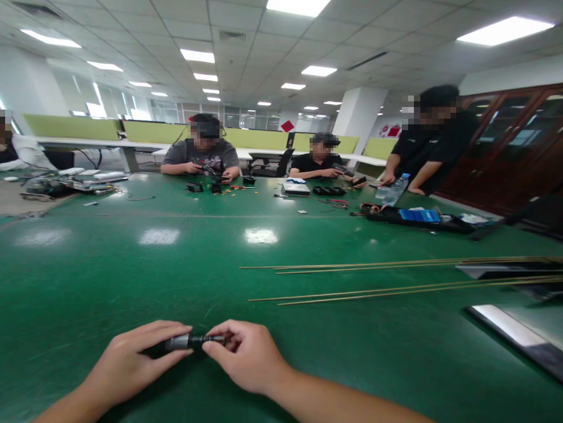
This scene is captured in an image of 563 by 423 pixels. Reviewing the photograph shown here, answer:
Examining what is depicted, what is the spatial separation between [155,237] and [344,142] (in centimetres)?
426.9

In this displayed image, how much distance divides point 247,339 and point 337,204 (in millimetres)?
966

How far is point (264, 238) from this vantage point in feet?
2.215

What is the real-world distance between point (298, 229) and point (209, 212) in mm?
394

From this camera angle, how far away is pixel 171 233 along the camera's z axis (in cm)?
62.4

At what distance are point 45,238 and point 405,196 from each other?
6.363ft

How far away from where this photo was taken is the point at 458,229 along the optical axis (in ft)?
3.175

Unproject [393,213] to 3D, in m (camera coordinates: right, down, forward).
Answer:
(0.509, 0.012, 0.999)

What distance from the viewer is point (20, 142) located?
1.206 metres

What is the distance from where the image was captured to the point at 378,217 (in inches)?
38.24

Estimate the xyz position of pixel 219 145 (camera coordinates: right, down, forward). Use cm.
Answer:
(-47.7, -66.1, 149.2)

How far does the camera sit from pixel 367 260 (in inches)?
25.05

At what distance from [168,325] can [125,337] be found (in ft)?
0.185

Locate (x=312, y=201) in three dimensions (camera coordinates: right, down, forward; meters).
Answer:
(0.159, -0.067, 1.107)

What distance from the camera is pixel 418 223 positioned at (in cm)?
96.5

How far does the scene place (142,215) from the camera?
73.6 cm

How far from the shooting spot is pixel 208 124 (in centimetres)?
147.3

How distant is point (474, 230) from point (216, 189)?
4.077ft
